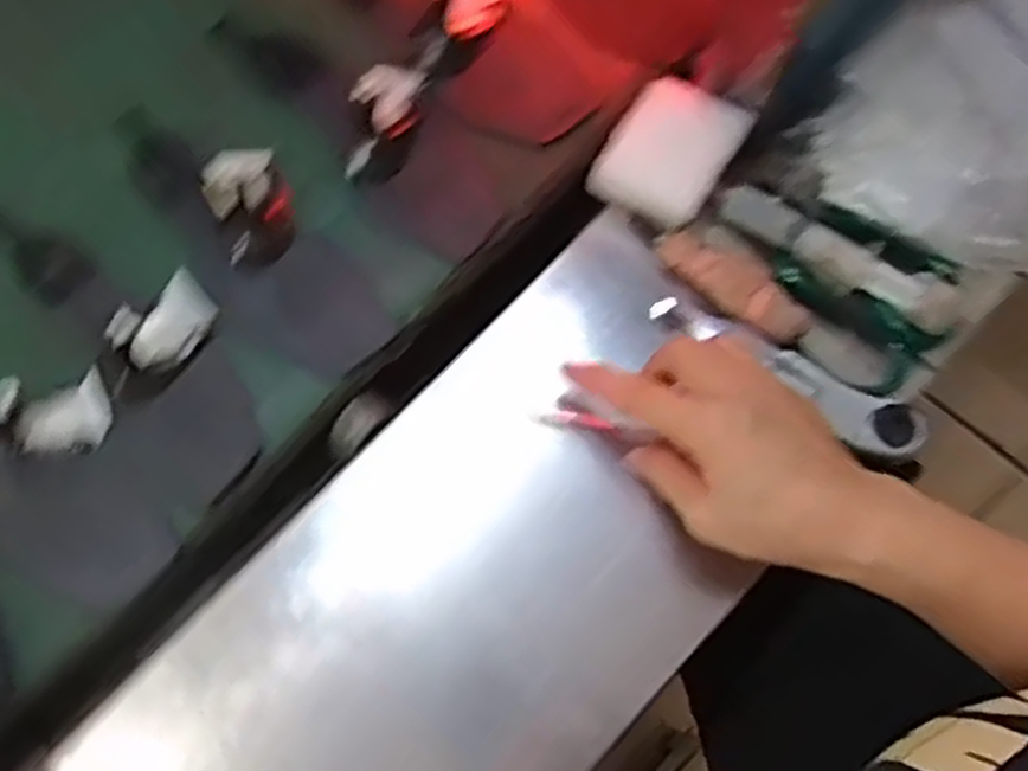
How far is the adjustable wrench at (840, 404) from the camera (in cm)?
49.9
